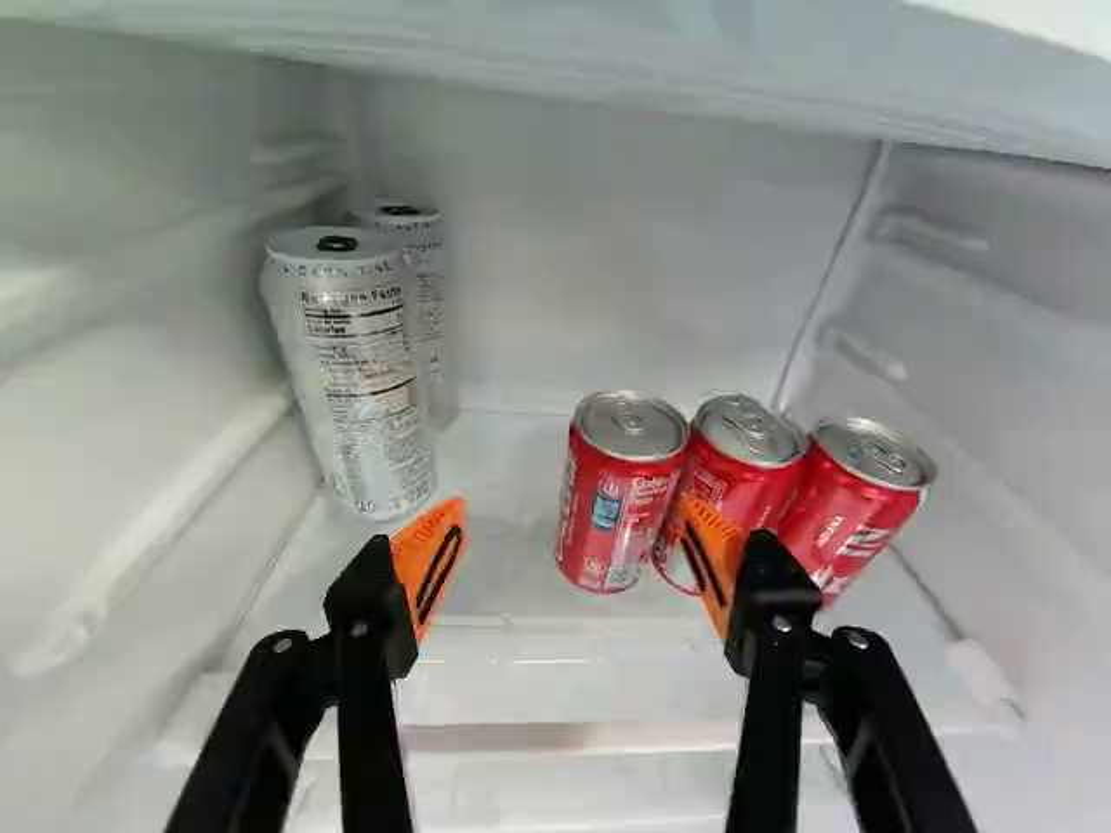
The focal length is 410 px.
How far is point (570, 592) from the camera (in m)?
0.241
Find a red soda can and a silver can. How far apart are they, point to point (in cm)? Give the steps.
Red soda can: pixel (627, 434), depth: about 18.9 cm
Silver can: pixel (337, 285), depth: about 17.6 cm
Gap in the image plane: about 14.1 cm
Depth gap = 18.9 - 17.6 = 1.3 cm
Distance = sqrt(gap in the image plane^2 + depth gap^2) = sqrt(14.1^2 + 1.3^2) = 14.2 cm
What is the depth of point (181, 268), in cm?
15.6
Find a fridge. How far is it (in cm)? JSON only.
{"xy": [820, 209], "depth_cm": 30.1}
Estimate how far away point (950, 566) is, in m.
0.245
